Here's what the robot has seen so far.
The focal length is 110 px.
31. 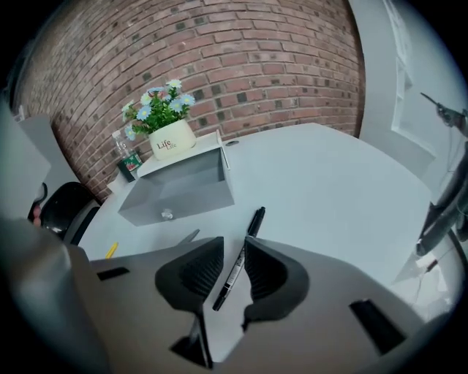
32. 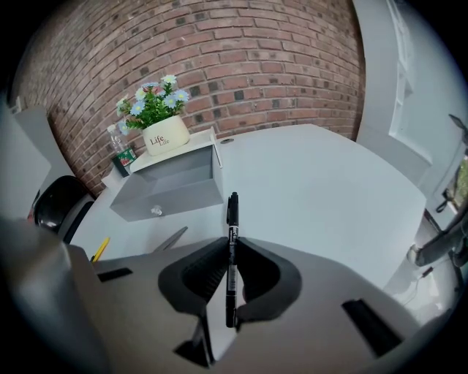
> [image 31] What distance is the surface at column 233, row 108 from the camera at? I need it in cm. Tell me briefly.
Approximately 43.9 cm.
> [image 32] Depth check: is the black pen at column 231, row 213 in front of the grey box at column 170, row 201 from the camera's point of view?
yes
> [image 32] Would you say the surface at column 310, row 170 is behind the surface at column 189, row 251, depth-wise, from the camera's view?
yes
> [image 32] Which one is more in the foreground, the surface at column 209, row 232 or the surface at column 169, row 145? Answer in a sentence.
It's the surface at column 209, row 232.
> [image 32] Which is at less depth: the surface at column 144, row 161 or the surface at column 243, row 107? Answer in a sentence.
I'd say the surface at column 144, row 161.
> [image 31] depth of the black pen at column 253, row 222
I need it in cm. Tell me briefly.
Estimated at 14.9 cm.
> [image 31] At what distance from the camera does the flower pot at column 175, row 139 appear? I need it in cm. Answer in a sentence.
It's roughly 24.4 cm from the lens.
